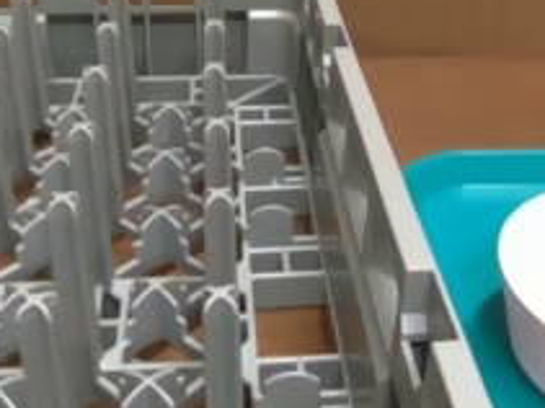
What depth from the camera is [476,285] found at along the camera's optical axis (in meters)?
0.385

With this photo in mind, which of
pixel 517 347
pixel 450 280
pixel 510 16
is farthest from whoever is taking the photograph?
pixel 510 16

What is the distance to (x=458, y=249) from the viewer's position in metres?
0.408

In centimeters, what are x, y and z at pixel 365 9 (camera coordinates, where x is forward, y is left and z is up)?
(59.6, -6.7, 14.0)

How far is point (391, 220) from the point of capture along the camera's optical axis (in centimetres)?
24.3

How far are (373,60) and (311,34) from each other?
0.177 metres

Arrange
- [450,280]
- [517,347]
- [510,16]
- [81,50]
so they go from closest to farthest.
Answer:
[517,347] < [450,280] < [81,50] < [510,16]

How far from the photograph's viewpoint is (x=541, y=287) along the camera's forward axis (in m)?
0.351

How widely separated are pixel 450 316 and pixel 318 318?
0.145 m

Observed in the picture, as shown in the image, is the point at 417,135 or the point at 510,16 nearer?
the point at 417,135

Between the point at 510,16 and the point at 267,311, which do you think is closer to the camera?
the point at 267,311

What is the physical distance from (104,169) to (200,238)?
5.5 cm

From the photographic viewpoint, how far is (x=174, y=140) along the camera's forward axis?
0.465m

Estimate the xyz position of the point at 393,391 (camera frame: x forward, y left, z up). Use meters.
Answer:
(0.249, -0.036, -0.055)

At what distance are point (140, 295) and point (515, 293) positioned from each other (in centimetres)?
14.3

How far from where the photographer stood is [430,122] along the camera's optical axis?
1.728 ft

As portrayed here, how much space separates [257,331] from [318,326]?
29 millimetres

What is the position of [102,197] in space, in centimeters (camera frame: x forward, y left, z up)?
(36.9, 7.5, 0.3)

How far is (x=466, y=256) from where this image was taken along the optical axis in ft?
1.318

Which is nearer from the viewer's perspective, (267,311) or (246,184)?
(267,311)

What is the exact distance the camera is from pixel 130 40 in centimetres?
48.0

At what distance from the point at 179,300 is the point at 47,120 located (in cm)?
19.7

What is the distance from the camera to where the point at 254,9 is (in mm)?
500
